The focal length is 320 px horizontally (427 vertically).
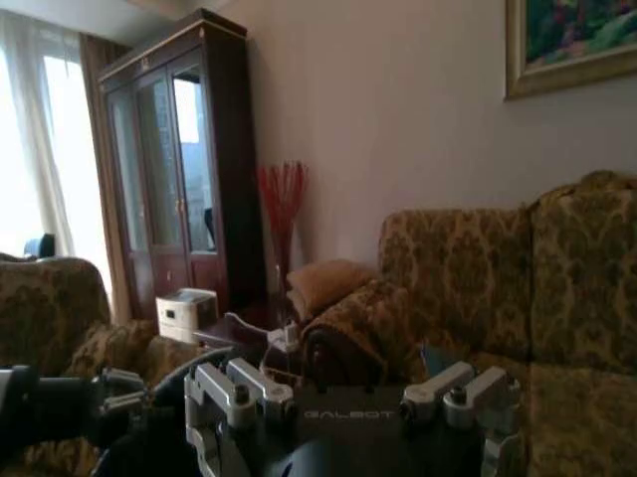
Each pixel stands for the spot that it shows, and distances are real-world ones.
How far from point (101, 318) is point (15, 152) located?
226.7cm

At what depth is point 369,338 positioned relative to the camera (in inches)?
54.73

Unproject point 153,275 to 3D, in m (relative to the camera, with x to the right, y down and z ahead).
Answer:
(-1.563, 0.224, 2.995)

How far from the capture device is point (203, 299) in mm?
2217

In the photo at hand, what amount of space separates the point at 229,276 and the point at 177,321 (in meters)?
0.443

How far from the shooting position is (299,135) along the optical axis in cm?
245.4

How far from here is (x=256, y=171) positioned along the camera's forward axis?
2700 millimetres

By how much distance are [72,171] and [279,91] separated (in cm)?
217.2

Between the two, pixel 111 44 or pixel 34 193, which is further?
pixel 111 44

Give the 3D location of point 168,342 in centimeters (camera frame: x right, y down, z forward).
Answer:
(-59.4, 28.8, 125.0)

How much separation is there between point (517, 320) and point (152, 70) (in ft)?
9.569

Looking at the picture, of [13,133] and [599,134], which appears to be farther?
[13,133]

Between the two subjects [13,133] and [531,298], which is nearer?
[531,298]

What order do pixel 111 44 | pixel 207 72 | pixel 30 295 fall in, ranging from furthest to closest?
pixel 111 44 → pixel 207 72 → pixel 30 295

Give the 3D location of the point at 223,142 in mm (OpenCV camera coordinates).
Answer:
(-733, -568, 2409)

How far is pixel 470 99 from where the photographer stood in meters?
1.808

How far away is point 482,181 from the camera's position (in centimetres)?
181.0

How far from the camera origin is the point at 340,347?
1.348m

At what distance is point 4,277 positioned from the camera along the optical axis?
122.9cm

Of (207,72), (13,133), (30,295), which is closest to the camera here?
(30,295)

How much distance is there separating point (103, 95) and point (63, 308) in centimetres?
249.2

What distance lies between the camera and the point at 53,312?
52.27 inches

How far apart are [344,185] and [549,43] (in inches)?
49.91
